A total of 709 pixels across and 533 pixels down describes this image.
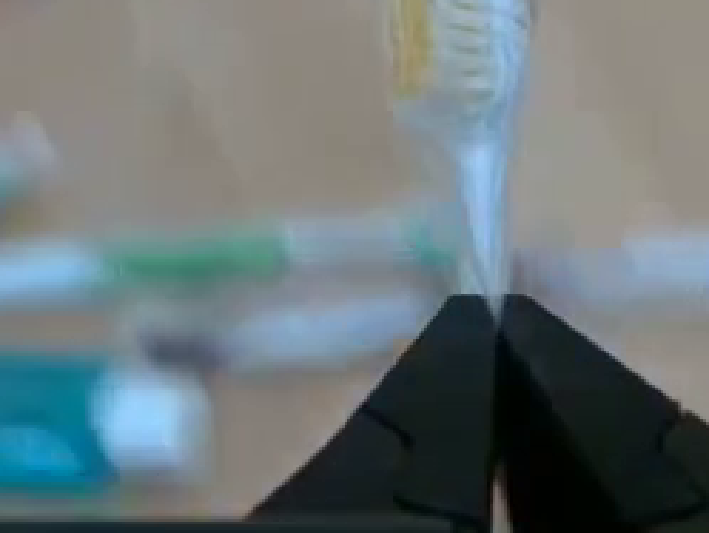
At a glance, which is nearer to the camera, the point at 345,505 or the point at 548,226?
the point at 345,505

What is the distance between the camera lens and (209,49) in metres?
0.352

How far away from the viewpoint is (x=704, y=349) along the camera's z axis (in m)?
0.244

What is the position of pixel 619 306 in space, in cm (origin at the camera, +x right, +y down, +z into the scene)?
(7.4, 1.1, 25.6)

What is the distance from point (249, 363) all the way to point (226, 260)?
38 mm

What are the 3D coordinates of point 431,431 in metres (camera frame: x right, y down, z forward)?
(0.006, 0.012, 0.071)

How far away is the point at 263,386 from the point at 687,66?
18.0 centimetres

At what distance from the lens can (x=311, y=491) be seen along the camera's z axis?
2.47 inches

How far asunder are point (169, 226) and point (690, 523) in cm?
25.9

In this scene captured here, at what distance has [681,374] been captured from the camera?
0.241 metres

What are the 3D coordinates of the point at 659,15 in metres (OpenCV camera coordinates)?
(0.112, -0.092, 0.324)

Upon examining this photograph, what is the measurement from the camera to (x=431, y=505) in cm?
6.1

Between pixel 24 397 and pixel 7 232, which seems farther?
pixel 7 232

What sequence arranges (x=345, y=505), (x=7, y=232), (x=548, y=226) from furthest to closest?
(x=7, y=232), (x=548, y=226), (x=345, y=505)

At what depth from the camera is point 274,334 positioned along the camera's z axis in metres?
0.266

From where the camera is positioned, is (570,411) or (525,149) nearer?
(570,411)

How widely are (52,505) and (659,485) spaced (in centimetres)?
21.3

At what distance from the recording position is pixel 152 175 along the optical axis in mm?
316

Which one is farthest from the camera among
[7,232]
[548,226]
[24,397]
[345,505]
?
[7,232]

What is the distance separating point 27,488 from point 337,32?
0.194 meters

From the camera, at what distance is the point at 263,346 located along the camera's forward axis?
0.265m

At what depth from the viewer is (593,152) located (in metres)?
0.291
